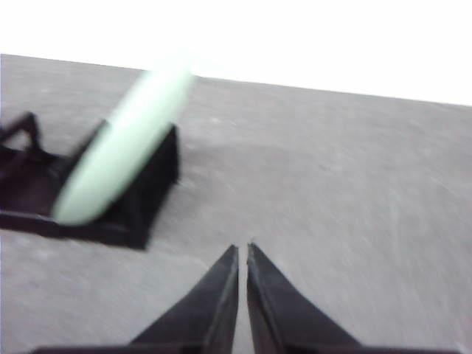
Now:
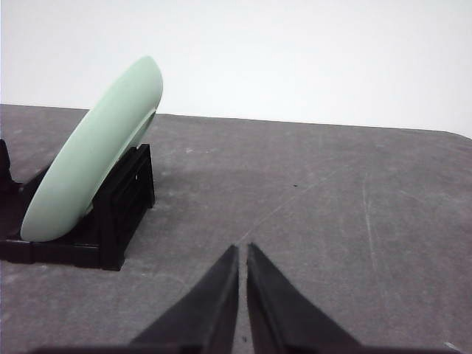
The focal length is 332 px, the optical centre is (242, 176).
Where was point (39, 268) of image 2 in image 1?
[71, 246]
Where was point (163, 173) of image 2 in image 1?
[188, 146]
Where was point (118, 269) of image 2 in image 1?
[145, 250]
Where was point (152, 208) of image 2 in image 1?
[176, 184]
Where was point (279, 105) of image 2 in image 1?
[311, 71]
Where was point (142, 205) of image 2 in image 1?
[166, 181]
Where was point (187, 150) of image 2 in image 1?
[213, 120]
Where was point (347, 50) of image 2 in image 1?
[391, 13]
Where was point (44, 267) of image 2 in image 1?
[76, 245]
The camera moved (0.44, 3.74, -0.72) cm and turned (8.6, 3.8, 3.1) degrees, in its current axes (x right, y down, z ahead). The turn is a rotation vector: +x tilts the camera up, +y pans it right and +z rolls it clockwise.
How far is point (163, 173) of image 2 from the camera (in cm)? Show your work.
Match in image 1: (188, 146)
Lens distortion: small
With the camera's turn undone = (188, 146) rotated by (-8.6, -3.8, -3.1) degrees = (165, 199)
Shift in y = 199 − 173 = 26 px
Pixels from centre = 199 − 176 = 23 px
Depth = (focal length × move down − pixels from centre × move ahead) ÷ shift = (332 × 3.74 − 23 × (-0.72)) ÷ 26 = (1241.68 − (-16.56)) ÷ 26 = 1258.24 ÷ 26 = 48.4 cm
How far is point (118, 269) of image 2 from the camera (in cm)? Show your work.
Match in image 1: (145, 250)
Lens distortion: small
With the camera's turn undone = (145, 250) rotated by (-8.6, -3.8, -3.1) degrees = (121, 313)
Shift in y = 313 − 269 = 44 px
Pixels from centre = 313 − 176 = 137 px
Depth = (focal length × move down − pixels from centre × move ahead) ÷ shift = (332 × 3.74 − 137 × (-0.72)) ÷ 44 = (1241.68 − (-98.64)) ÷ 44 = 1340.32 ÷ 44 = 30.5 cm
